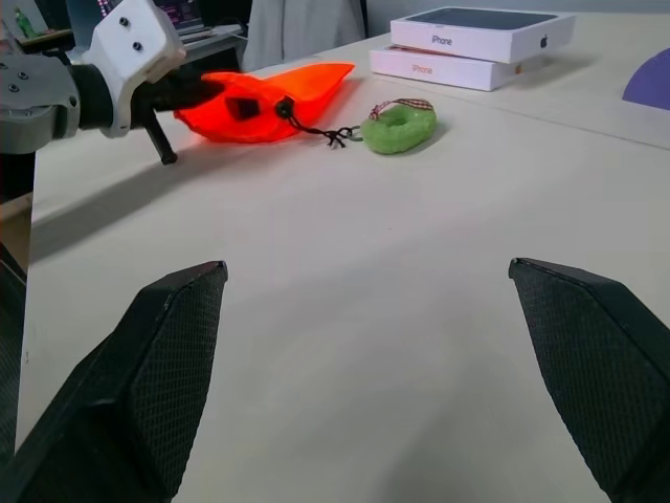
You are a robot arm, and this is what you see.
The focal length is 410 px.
If I'm looking through this camera, how far away is point [466, 114]? Report lengths in centimetres. Round it. -> Point [466, 114] sits about 38 centimetres away.
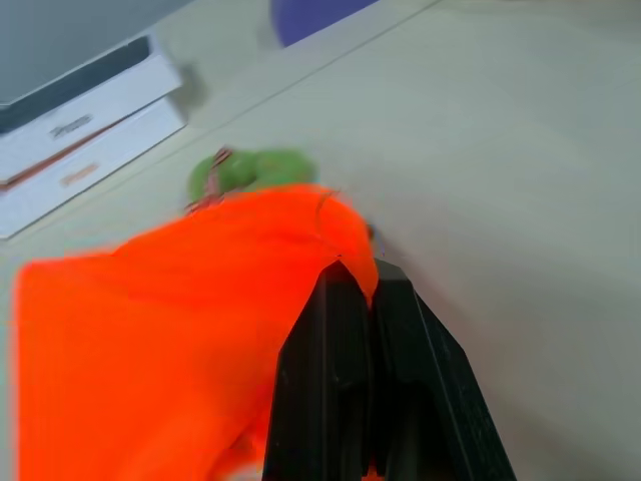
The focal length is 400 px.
If I'm looking through this camera, how far away is point [195, 193]? Report lengths in centimetres. Round it. -> Point [195, 193] sits about 25 centimetres away.
